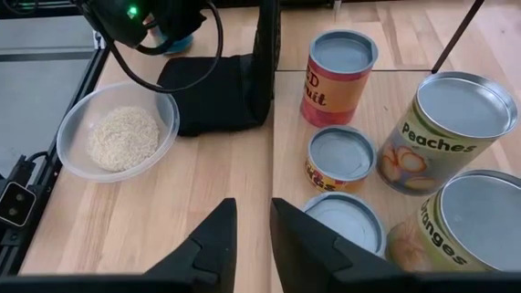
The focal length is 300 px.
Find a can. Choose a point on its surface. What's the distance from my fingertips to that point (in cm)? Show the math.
Where the fingertips would meet: at (256, 214), depth: about 10.9 cm
Can: at (461, 114), depth: about 22.1 cm
Forward = object depth - fingertip depth = 22.1 - 10.9 = 11.2 cm
Right of the fingertips: about 16.7 cm
Down from the fingertips: about -5.6 cm
Distance = sqrt(forward^2 + right^2 + down^2) = sqrt(11.2^2 + 16.7^2 + (-5.6)^2) = 20.9 cm
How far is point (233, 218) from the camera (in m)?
0.09
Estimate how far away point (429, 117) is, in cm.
21.3
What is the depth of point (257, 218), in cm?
34.2
